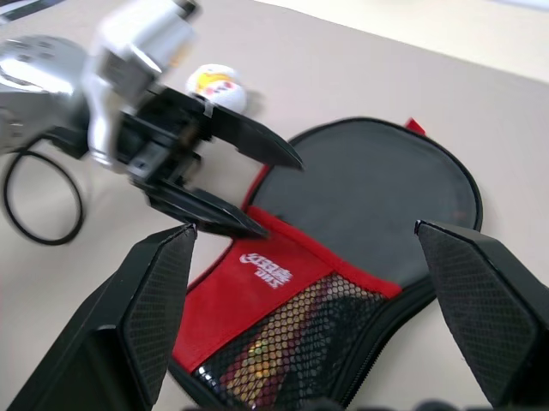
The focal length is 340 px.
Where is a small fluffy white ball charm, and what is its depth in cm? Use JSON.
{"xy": [214, 81], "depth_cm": 35.9}
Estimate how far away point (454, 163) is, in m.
0.29
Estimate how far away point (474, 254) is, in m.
0.08
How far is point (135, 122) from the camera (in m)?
0.20
